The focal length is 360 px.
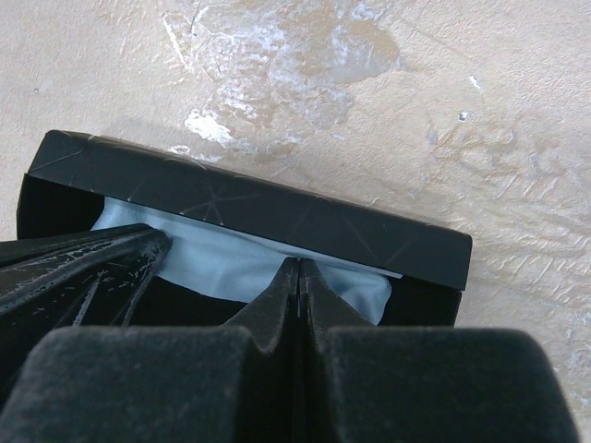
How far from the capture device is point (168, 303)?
6.16 inches

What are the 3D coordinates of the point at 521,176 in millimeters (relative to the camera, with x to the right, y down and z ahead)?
(86, -19, 141)

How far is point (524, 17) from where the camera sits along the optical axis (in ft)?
0.440

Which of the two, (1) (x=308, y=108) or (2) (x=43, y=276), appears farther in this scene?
(1) (x=308, y=108)

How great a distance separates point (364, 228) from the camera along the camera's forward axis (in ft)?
0.402

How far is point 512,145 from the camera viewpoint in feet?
0.458

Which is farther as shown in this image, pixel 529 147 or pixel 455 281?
pixel 529 147

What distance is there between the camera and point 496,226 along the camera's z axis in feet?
0.472

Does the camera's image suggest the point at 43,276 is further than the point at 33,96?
No

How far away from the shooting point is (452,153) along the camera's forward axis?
0.469 ft

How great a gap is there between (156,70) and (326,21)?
7.4 cm

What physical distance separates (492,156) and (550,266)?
0.163 feet

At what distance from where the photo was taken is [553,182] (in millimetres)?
139

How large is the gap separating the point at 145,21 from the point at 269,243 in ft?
0.355

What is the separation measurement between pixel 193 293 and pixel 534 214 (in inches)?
5.63

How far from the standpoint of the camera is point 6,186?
0.170 meters

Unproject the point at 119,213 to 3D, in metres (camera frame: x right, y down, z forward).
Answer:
(-0.079, -0.006, 0.157)

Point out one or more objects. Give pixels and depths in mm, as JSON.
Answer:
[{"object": "case wall", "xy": [277, 217], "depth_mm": 124}, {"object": "cloth", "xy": [231, 263], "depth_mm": 152}]
